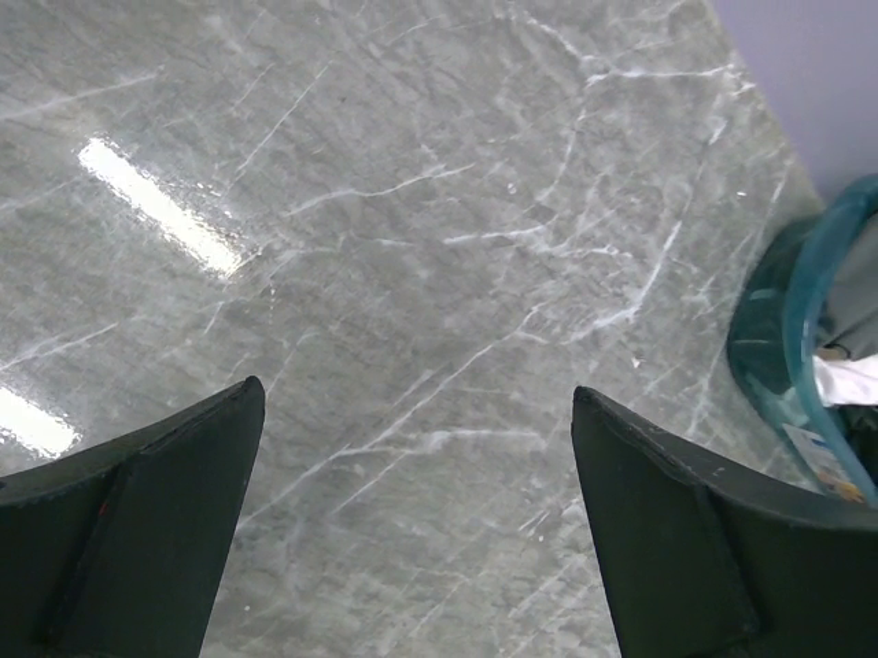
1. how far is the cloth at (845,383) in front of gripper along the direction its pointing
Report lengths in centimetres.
16.5 centimetres ahead.
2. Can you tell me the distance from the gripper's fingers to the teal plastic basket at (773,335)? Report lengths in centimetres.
Roughly 41.4 centimetres.
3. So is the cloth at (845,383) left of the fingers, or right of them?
Confirmed: right.
